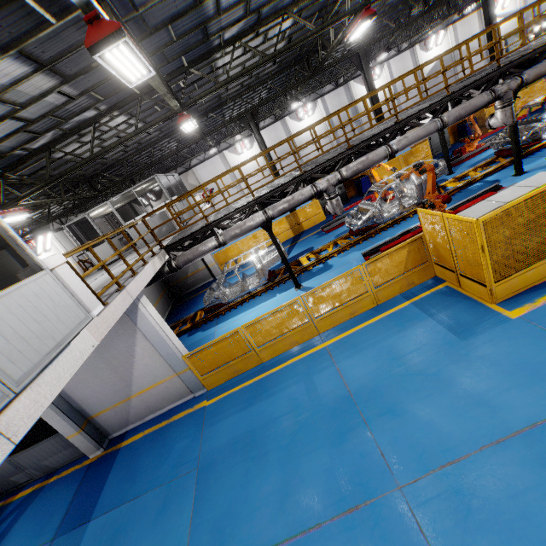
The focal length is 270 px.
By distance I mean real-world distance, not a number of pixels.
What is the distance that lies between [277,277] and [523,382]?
33.2 ft

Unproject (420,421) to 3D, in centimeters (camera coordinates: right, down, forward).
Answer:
(272, 276, 505)

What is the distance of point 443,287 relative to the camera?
307 inches

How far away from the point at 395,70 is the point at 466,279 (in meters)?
33.9

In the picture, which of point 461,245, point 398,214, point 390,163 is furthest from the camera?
point 390,163

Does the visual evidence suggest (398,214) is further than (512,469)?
Yes

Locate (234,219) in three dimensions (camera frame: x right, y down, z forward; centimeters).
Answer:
(-177, -242, 1241)

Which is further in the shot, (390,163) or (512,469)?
(390,163)

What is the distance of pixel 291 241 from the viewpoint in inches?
704

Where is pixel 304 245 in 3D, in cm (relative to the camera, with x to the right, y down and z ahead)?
(185, -164, 1619)

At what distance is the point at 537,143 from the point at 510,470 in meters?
15.0

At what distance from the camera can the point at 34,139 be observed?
886 centimetres

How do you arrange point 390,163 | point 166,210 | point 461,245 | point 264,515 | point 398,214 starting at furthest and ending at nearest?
point 390,163
point 166,210
point 398,214
point 461,245
point 264,515

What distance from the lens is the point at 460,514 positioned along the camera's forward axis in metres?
3.80

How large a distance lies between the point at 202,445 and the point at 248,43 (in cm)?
1352

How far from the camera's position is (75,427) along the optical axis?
26.7 ft

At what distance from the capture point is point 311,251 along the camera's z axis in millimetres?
14070

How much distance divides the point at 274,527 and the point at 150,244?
1362cm

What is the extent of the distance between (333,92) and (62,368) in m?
35.5

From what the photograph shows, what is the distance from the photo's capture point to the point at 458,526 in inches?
146

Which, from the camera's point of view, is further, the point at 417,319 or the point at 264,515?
the point at 417,319

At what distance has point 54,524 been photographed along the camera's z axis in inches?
276

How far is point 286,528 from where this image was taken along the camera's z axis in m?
4.61
